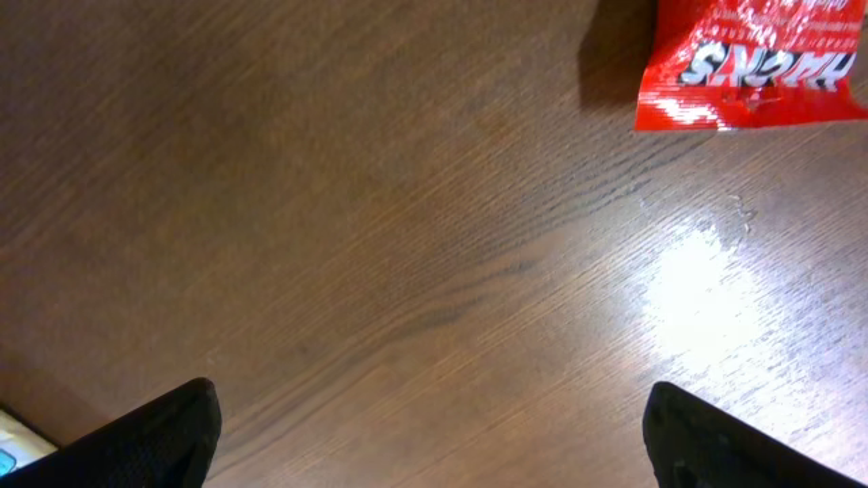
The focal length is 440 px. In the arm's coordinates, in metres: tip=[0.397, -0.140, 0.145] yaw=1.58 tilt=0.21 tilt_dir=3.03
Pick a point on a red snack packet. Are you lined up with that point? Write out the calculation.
Red snack packet: pixel (754, 56)
Where the gripper would land: (424, 246)
Gap right in the picture ≈ 0.148 m
Gap up in the picture ≈ 0.095 m
Picture right, in the arm's axes = (cos(yaw), sin(yaw)) = (cos(1.58), sin(1.58)) = (-0.009, 1.000)
Picture up, in the arm's axes = (-sin(yaw), cos(yaw)) = (-1.000, -0.009)
Move = gap right × picture right + gap up × picture up = 0.148 × (-0.009, 1.000) + 0.095 × (-1.000, -0.009) = (-0.096, 0.147) m
New position = tip + move = (0.397, -0.140) + (-0.096, 0.147) = (0.301, 0.007) m
Distance to move = √((-0.096)² + 0.147²) = 0.176 m
Lined up (within 0.02 m)? 0.176 ≥ 0.02, so no
